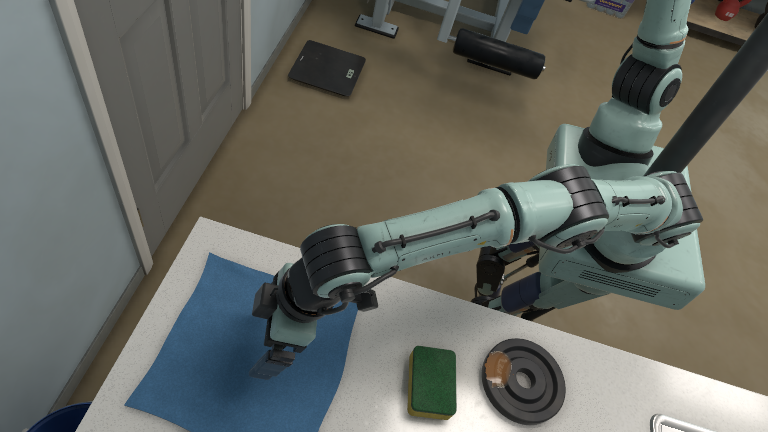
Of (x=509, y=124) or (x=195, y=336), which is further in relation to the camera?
(x=509, y=124)

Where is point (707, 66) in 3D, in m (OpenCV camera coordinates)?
(1.940, -0.897, 3.211)

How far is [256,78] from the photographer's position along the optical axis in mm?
2319

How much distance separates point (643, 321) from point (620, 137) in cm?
120.8

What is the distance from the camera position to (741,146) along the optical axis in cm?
281.6

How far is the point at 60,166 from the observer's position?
114.9cm

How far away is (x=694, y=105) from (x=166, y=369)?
122.06 inches

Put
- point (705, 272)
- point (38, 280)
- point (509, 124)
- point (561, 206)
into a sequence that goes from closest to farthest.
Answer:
point (561, 206), point (38, 280), point (705, 272), point (509, 124)

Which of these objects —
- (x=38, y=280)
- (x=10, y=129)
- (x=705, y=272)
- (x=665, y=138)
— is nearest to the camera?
(x=10, y=129)

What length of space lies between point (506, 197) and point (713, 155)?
264.4 cm

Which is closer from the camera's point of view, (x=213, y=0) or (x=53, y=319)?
(x=53, y=319)

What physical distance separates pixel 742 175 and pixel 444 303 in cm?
249.4

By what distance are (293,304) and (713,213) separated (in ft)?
8.130

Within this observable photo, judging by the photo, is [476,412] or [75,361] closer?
[476,412]

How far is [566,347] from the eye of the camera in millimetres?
879

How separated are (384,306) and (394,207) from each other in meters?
1.291

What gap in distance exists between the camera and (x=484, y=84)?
2697mm

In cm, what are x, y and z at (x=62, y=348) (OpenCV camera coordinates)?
(-84.2, 34.7, 140.2)

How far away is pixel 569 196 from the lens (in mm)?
632

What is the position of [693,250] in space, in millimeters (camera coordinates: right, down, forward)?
(613, 68, 1060)

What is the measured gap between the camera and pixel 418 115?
247.2 centimetres

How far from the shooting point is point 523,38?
9.849 ft

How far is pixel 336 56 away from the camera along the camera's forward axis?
8.407ft
